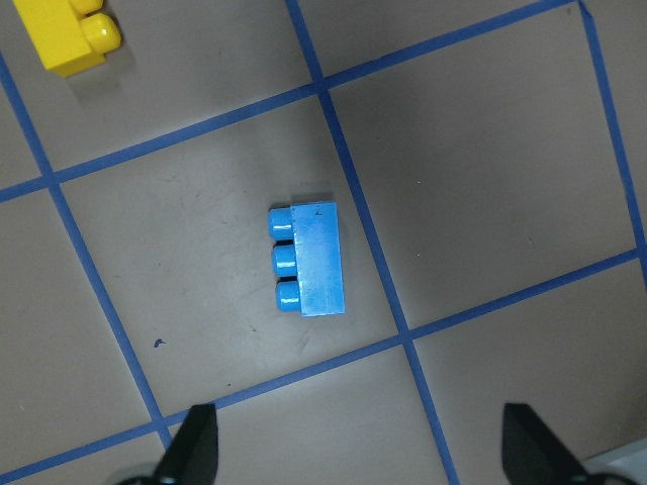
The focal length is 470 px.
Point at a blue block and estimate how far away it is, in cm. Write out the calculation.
Pixel: (310, 260)
Opposite edges: (301, 205), (311, 315)
Size in pixels = √((311 − 301)² + (315 − 205)²) = 110 px
True size ≈ 9.3 cm
Distance from the camera = focal length × true size ÷ size in pixels = 470 × 9.3 ÷ 110 = 39.7 cm
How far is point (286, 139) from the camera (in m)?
0.403
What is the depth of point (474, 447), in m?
0.462
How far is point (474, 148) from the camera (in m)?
0.416
